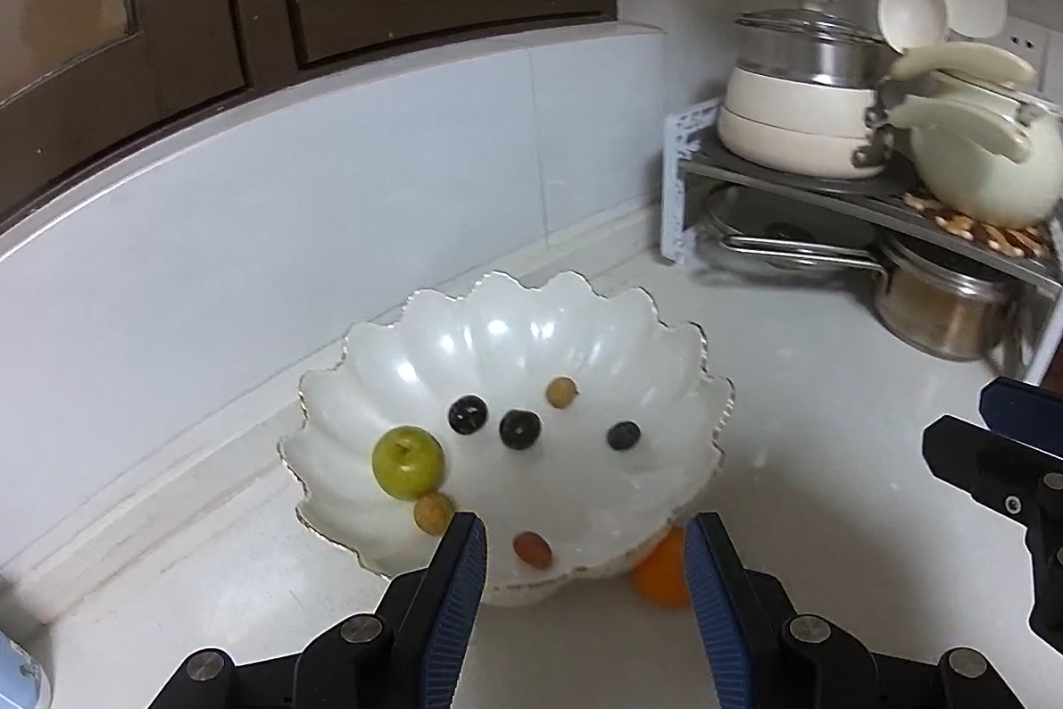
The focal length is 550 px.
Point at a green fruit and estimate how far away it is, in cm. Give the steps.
Location: (410, 466)
Edges: (392, 428), (423, 494)
Size in the image = √((423 - 392)² + (494 - 428)²) = 73 px
Actual size ≈ 4.6 cm
Depth = focal length × actual size / size in the image = 550 × 4.6 / 73 = 34.7 cm
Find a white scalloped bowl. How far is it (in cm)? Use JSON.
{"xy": [499, 341], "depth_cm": 44.2}
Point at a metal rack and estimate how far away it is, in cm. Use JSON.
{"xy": [702, 164], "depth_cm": 47.9}
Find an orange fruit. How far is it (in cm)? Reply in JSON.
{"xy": [658, 579], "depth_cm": 27.7}
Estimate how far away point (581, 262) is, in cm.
55.0
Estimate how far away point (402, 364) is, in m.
0.412
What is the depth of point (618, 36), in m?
0.459
